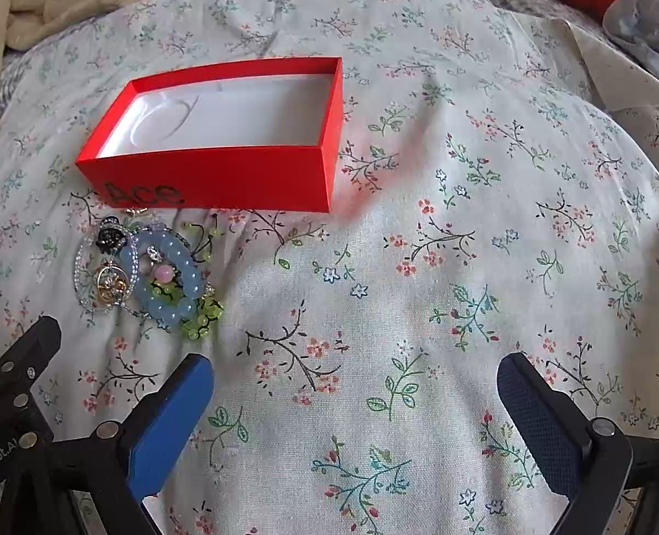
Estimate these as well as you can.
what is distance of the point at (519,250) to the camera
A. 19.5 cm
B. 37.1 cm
A
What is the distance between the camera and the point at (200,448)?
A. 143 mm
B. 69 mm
A
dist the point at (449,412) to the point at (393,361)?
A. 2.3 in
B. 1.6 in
B
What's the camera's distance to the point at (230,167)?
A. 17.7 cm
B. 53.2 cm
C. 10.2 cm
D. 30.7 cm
A
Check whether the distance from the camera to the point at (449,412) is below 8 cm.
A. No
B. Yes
A
